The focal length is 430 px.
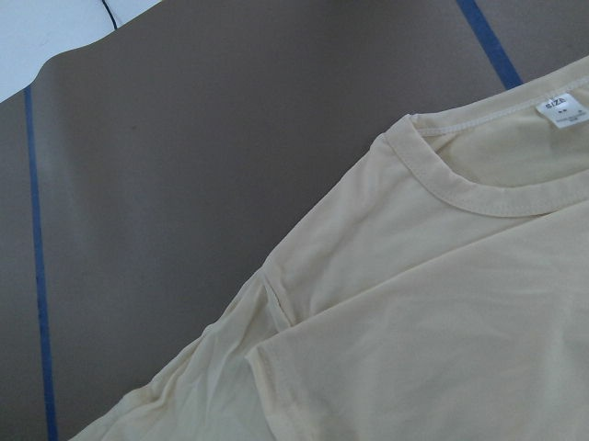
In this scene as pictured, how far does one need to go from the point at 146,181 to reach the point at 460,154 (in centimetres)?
24.4

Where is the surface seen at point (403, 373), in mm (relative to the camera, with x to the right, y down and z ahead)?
(62, 88, 243)

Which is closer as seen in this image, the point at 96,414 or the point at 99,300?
the point at 96,414

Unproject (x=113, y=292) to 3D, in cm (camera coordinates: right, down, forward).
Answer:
(-14.6, 5.9, 34.0)

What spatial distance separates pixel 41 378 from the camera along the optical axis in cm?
34.6

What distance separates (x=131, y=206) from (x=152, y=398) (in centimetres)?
15.2

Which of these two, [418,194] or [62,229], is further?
[62,229]

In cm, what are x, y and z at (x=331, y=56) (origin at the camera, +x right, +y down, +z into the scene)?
(2.7, -12.1, 31.7)

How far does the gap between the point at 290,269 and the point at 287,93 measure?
137 mm

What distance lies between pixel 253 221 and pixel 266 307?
0.064 m

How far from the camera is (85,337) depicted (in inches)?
13.39

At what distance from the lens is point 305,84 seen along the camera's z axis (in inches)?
12.60

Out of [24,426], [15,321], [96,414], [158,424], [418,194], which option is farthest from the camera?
[15,321]

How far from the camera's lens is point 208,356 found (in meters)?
0.289

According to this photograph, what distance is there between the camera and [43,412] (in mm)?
338

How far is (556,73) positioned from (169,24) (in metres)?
0.317

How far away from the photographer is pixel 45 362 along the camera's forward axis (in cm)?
34.9

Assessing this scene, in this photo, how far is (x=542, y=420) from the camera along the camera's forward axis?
8.39 inches

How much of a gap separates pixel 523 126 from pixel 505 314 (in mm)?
111

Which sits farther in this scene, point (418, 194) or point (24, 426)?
point (24, 426)

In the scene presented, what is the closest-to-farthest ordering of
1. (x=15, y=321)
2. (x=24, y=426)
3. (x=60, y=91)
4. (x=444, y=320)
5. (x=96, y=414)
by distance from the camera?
(x=444, y=320), (x=96, y=414), (x=24, y=426), (x=15, y=321), (x=60, y=91)

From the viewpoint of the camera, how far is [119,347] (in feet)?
1.069

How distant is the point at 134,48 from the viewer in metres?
0.400
